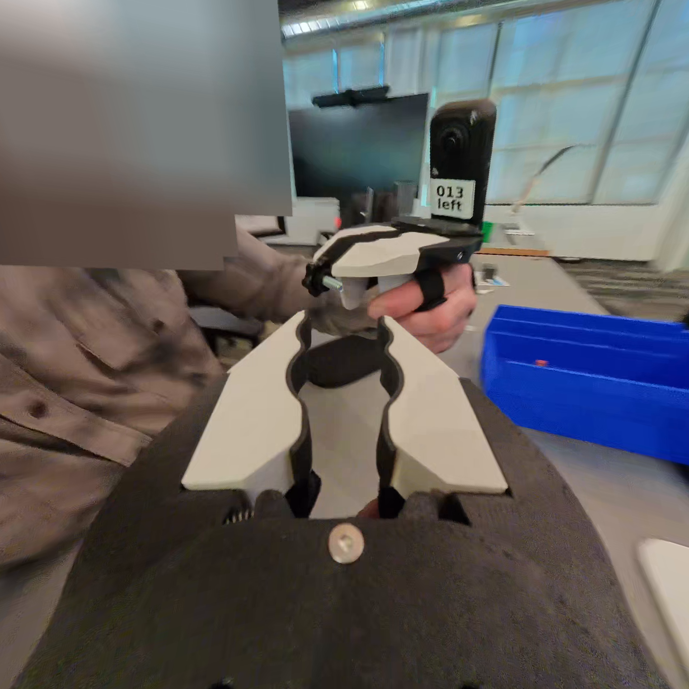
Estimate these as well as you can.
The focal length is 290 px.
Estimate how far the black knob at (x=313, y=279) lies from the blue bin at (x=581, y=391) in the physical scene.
0.346 m
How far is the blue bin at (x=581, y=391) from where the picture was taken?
0.332 m
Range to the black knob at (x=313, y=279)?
0.167 m
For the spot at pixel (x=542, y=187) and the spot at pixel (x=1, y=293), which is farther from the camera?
The spot at pixel (x=542, y=187)
